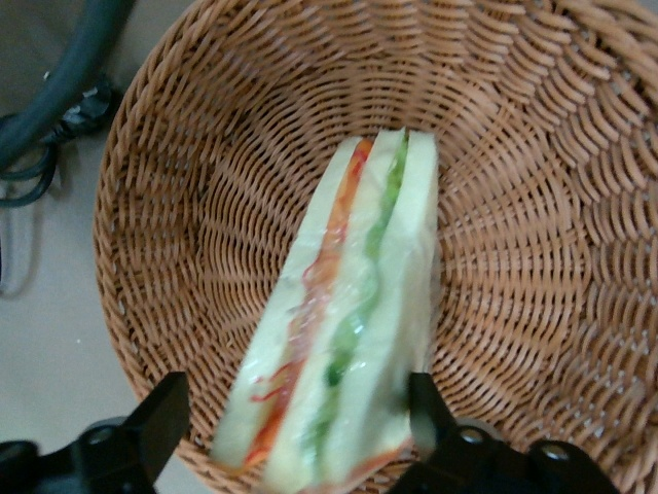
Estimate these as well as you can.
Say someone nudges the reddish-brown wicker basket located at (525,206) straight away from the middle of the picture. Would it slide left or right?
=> right
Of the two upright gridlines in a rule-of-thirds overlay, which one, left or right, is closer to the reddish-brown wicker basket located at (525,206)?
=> right
